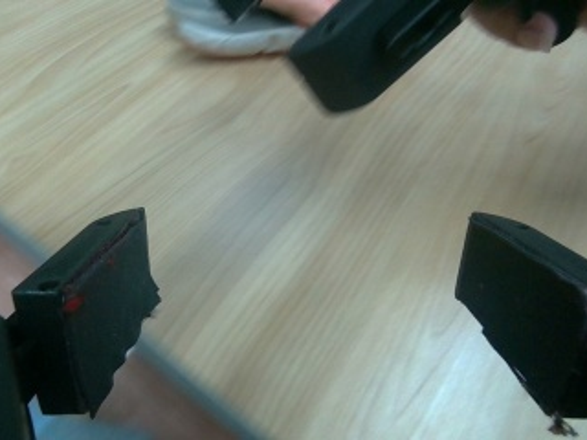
* **camera range to the spot at pixel 79,138:** 27.3 centimeters
* **camera range to the spot at pixel 468,294:** 9.8 centimeters
* **camera range to the spot at pixel 279,182:** 27.0 centimeters
* **camera range to the spot at pixel 287,294:** 22.8 centimeters
* **camera range to the spot at pixel 138,21:** 35.2 centimeters
